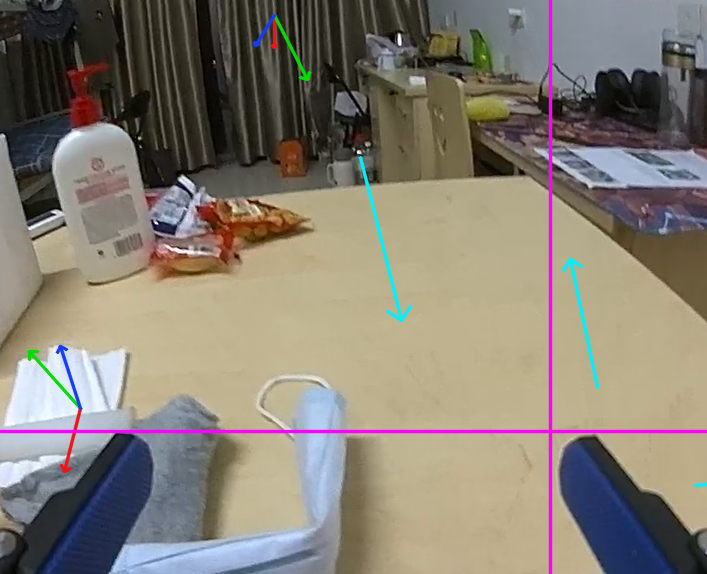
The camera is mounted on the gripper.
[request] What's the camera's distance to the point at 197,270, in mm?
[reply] 415 mm
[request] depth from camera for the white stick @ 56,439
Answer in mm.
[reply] 229 mm
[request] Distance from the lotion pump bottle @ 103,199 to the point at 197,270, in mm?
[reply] 107 mm
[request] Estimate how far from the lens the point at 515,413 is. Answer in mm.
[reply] 247 mm
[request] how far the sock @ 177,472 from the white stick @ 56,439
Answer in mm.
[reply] 98 mm
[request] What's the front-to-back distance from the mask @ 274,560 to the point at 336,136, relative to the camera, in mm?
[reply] 2966 mm
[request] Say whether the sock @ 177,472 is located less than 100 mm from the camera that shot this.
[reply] no
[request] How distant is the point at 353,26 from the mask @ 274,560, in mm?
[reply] 3659 mm
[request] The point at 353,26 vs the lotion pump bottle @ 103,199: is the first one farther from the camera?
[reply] yes
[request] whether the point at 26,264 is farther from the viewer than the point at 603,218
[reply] no
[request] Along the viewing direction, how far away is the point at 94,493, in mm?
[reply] 81 mm
